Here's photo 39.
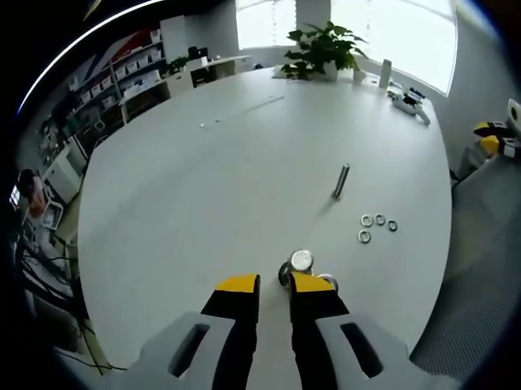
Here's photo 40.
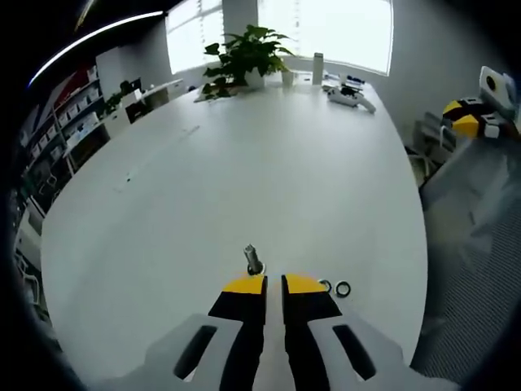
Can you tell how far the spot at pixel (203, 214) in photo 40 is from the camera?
Roughly 9.2 inches from the viewpoint.
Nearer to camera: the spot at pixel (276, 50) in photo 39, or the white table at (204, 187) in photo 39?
Closer: the white table at (204, 187) in photo 39
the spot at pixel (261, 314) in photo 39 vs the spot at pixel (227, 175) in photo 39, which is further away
The spot at pixel (227, 175) in photo 39 is the more distant one.
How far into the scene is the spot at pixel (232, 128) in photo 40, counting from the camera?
The camera is 16.3 inches from the spot at pixel (232, 128) in photo 40.
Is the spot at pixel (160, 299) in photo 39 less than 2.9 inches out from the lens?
no
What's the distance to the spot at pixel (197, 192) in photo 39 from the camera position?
10.3 inches, roughly.
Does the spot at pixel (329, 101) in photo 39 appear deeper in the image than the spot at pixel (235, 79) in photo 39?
no
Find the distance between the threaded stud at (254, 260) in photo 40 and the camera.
Roughly 5.9 inches from the viewpoint.
